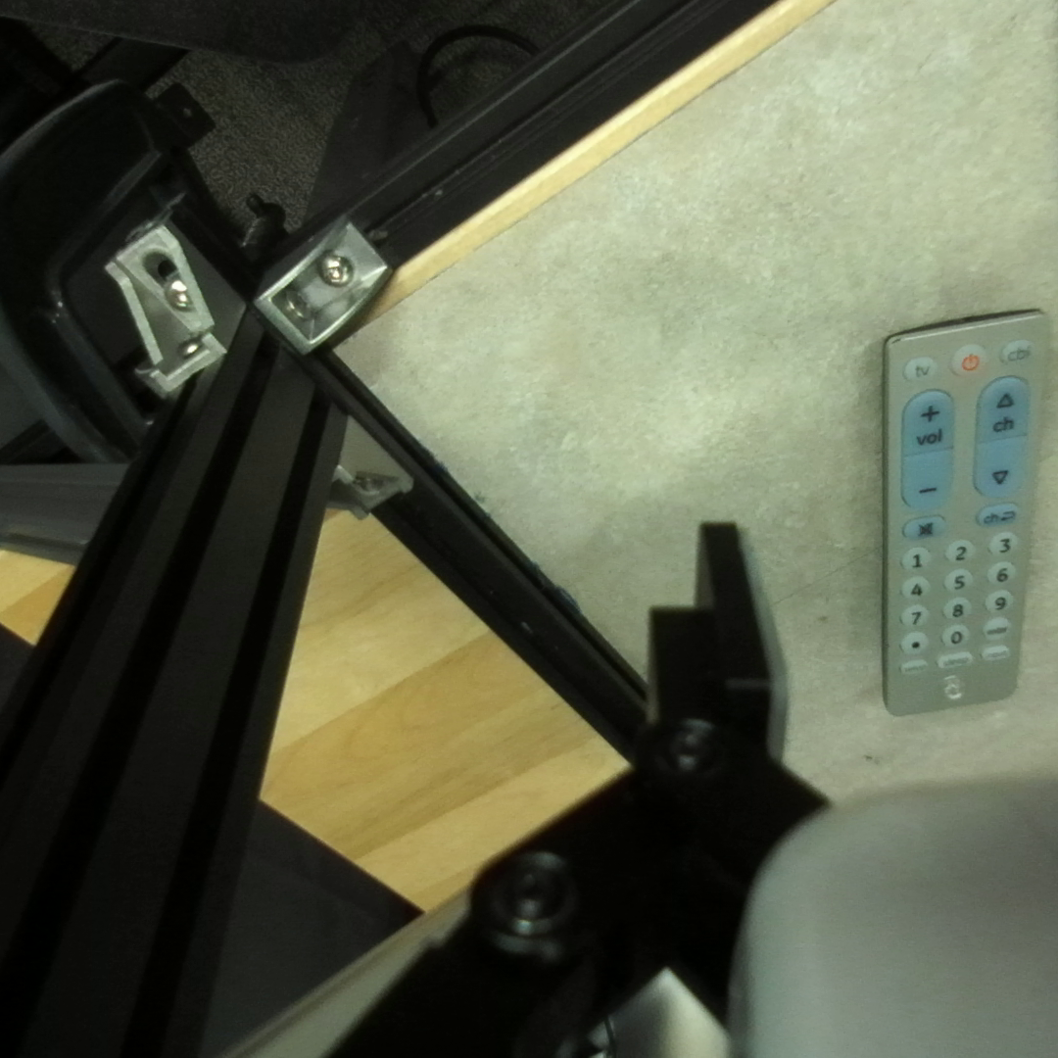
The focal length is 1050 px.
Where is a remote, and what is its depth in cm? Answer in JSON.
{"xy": [963, 368], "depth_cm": 30.8}
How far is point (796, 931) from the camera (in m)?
0.07
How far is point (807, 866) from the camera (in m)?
0.08
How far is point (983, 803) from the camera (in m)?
0.08
